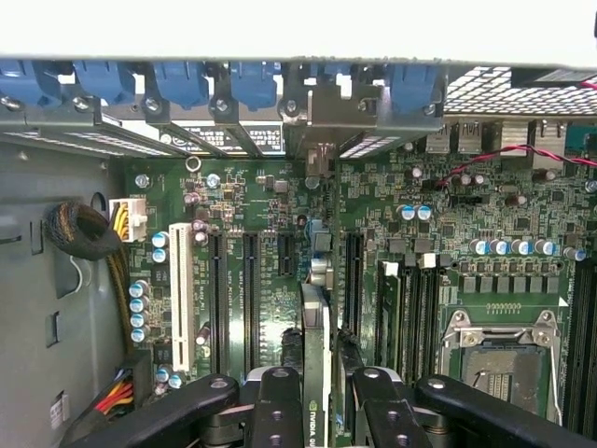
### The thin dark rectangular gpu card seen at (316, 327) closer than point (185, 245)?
Yes.

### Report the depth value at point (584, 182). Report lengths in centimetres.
Looks like 22.2 cm.

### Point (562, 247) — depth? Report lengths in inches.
It's about 8.9 in away.

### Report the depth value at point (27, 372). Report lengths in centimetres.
Somewhere near 14.8 cm.

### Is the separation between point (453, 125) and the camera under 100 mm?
No.

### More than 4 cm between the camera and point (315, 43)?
Yes.

